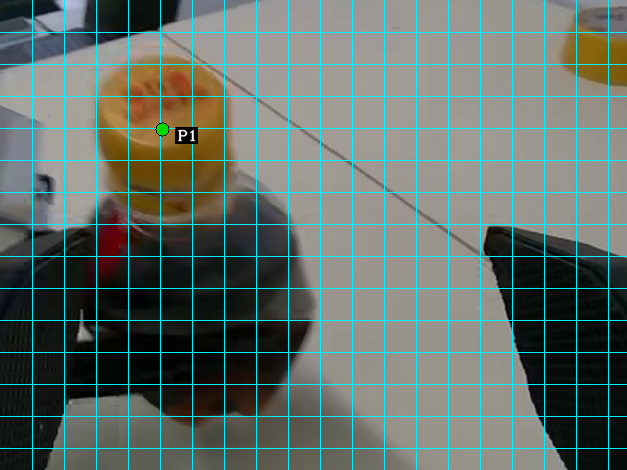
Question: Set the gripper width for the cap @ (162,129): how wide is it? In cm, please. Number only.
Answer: 2.7

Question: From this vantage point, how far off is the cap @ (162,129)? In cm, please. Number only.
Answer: 11.7

